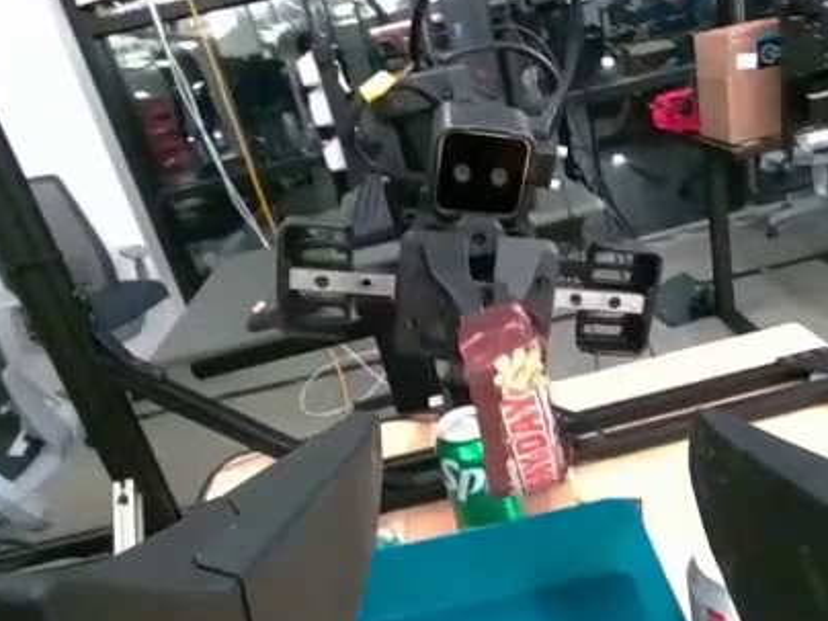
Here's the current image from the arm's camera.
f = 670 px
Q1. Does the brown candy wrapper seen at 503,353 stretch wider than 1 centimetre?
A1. yes

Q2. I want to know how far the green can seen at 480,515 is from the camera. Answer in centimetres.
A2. 57.9 centimetres

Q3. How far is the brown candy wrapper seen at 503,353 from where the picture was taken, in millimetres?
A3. 221 millimetres

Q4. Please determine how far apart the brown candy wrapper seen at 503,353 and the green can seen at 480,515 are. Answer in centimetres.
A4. 39.1 centimetres

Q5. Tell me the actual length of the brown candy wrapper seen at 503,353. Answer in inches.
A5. 2.6 inches

